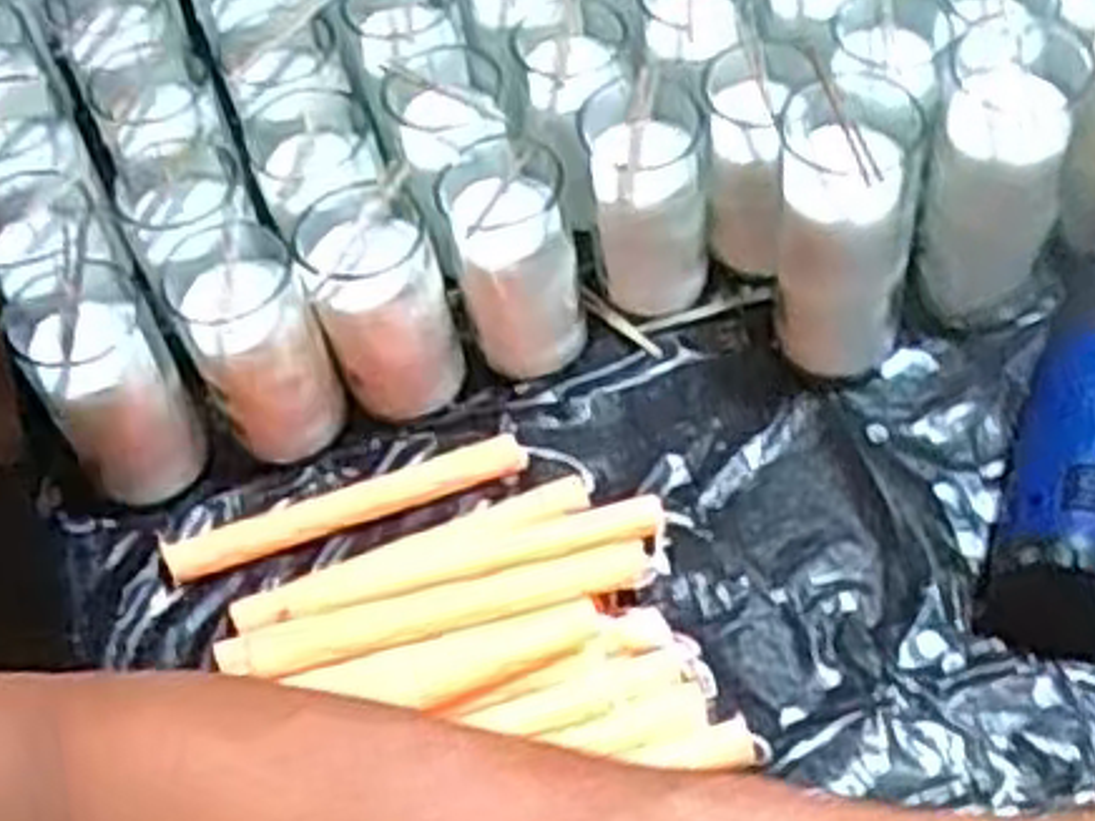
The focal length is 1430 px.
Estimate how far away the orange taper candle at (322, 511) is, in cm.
75.8
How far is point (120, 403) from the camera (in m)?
0.705
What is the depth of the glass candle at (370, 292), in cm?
77.2
